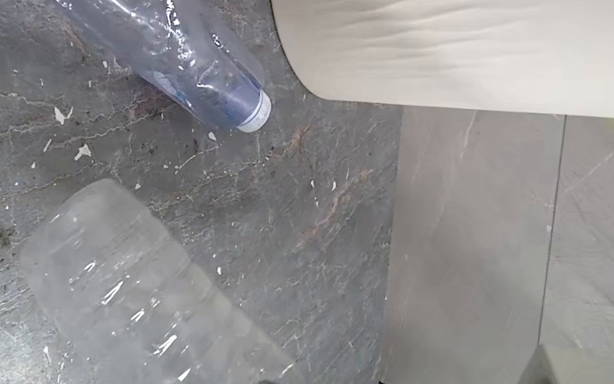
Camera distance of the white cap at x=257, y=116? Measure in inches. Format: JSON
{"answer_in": 12.2}

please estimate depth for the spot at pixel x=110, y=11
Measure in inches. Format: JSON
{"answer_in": 7.6}

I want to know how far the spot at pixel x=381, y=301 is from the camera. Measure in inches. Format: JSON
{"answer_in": 26.4}

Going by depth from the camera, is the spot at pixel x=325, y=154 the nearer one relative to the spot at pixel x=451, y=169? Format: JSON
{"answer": true}

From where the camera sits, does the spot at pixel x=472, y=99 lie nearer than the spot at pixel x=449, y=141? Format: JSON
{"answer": true}

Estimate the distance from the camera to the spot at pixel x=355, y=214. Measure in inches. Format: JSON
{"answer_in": 22.1}

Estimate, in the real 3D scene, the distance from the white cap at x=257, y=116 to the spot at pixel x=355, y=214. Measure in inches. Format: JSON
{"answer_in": 11.0}

